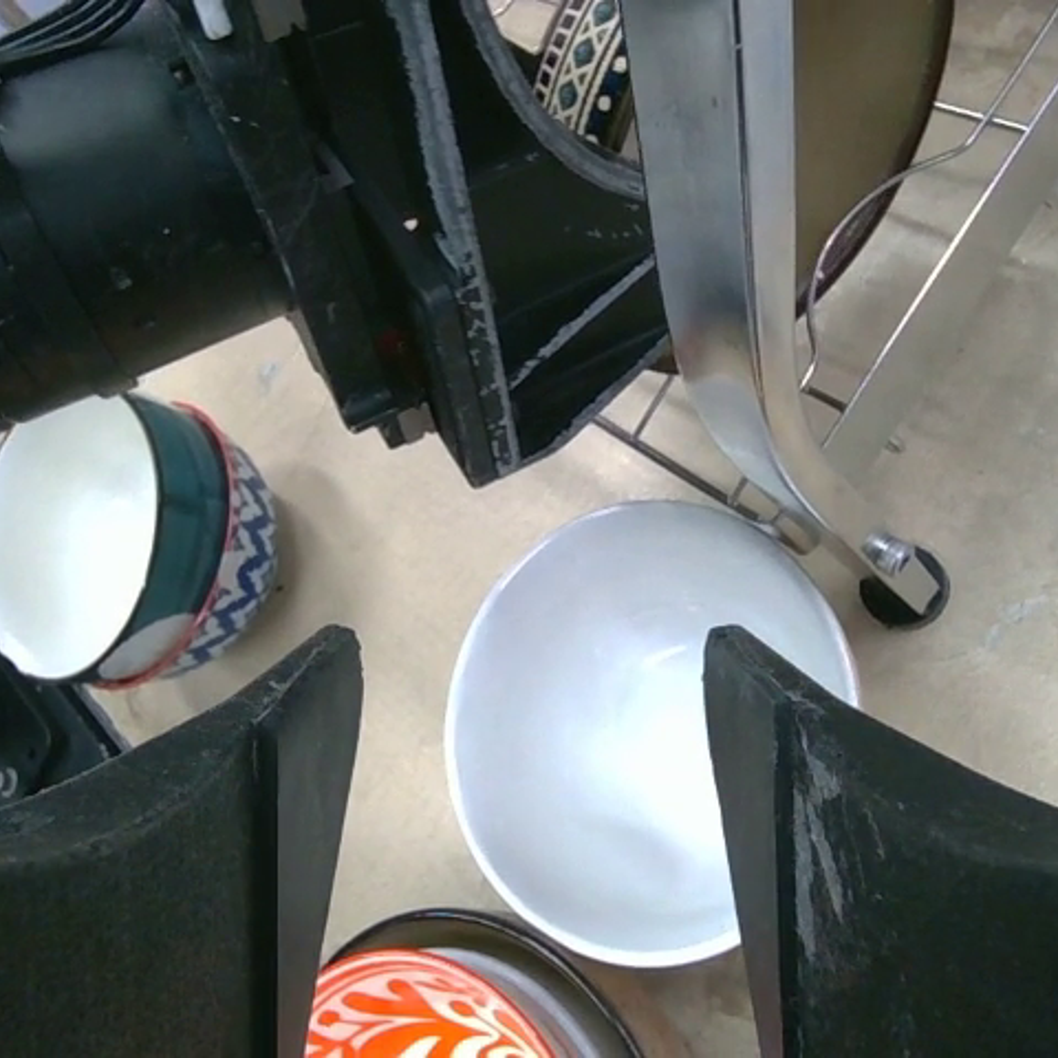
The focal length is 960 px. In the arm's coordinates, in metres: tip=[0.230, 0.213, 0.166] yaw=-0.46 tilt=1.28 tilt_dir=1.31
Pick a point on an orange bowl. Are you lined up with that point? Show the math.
Orange bowl: at (404, 1003)
Where the gripper would land, going straight down: (840, 744)
Error right in the image ≈ -0.087 m
Error up in the image ≈ -0.064 m
Image right, in the arm's axes = (cos(yaw), sin(yaw)) = (cos(-0.46), sin(-0.46)) = (0.896, -0.444)
Image up, in the arm's axes = (-sin(yaw), cos(yaw)) = (0.444, 0.896)
Move = error right × image right + error up × image up = -0.087 × (0.896, -0.444) + (-0.064) × (0.444, 0.896) = (-0.106, -0.019) m
Goal = tip + move = (0.230, 0.213) + (-0.106, -0.019) = (0.124, 0.194) m
Distance to move = √((-0.106)² + (-0.019)²) = 0.108 m
Lined up (within 0.02 m)? 0.108 ≥ 0.02, so no
